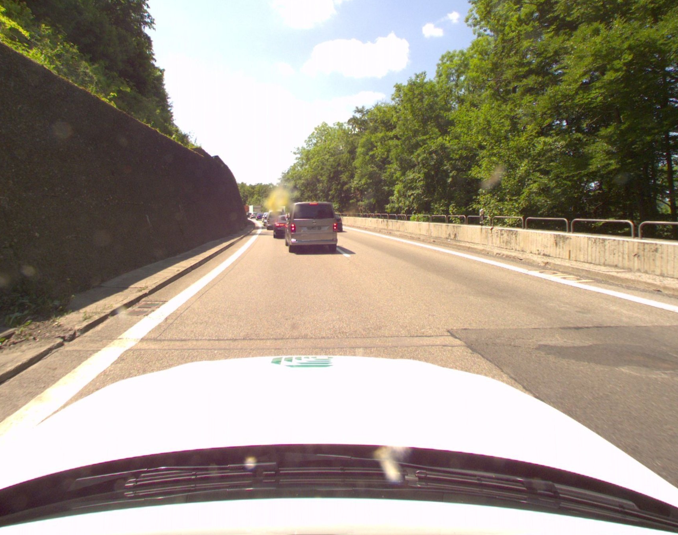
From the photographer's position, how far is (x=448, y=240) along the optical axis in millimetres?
17682

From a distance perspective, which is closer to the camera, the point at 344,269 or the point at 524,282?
the point at 524,282

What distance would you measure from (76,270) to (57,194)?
145 centimetres

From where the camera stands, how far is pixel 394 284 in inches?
332

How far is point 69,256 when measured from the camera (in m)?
6.41

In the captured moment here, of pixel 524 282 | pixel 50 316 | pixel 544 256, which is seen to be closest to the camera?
pixel 50 316

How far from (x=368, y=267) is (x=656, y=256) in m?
6.09

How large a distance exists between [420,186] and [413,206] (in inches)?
126

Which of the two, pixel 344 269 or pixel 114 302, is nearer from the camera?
pixel 114 302

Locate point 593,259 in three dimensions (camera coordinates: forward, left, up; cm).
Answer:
(1044, -630, 28)

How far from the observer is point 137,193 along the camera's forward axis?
34.1 feet

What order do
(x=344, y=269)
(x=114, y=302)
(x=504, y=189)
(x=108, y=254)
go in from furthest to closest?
(x=504, y=189) > (x=344, y=269) > (x=108, y=254) > (x=114, y=302)

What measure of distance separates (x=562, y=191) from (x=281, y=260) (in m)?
16.8

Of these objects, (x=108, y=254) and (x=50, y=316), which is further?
(x=108, y=254)

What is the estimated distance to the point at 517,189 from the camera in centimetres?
2285

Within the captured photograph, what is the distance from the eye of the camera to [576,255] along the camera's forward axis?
36.0 ft

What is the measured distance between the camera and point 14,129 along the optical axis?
566cm

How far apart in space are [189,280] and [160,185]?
5.90 m

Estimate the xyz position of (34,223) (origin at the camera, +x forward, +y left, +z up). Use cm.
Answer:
(572, 497, 67)

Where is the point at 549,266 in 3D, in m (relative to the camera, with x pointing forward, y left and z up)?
(10.78, -5.40, 0.09)

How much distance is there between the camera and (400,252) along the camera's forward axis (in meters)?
14.9

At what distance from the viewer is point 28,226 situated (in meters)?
5.54

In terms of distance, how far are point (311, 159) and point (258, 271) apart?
69488mm
